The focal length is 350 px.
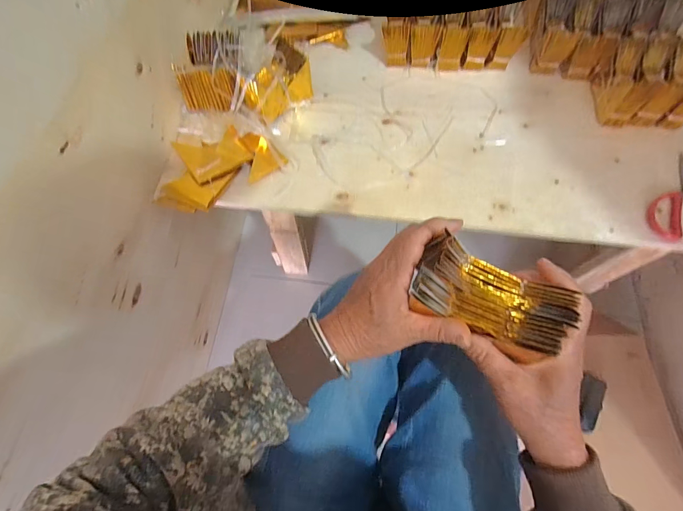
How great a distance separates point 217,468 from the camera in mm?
254

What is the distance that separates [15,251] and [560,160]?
26.70 inches

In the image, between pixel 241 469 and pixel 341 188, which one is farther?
pixel 341 188

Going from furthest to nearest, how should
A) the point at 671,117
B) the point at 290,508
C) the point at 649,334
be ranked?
the point at 649,334 → the point at 671,117 → the point at 290,508

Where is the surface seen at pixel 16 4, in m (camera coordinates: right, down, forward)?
(-0.271, -0.209, 0.289)

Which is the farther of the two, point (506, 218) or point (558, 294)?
point (506, 218)

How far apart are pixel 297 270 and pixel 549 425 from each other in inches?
26.85

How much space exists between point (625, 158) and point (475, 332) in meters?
0.46

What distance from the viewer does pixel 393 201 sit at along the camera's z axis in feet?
1.66

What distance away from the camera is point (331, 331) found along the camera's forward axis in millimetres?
288

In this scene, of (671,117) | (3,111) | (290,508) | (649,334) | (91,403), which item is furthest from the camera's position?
(649,334)

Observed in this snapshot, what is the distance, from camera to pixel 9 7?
0.935 feet

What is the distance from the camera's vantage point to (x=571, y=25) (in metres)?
0.58

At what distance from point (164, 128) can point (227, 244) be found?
0.34 metres

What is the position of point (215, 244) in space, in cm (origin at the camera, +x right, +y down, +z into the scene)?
(-27.4, -2.3, 75.1)

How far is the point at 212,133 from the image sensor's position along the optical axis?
56.5 cm

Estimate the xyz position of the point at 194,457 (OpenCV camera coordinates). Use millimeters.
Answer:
(-104, 143, 245)

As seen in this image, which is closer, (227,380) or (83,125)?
(227,380)

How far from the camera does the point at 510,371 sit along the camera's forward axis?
0.26 m

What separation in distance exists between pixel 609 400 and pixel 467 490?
0.56 metres

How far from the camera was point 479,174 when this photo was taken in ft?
1.70

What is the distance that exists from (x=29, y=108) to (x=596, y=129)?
0.73m

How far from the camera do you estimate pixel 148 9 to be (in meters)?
0.46
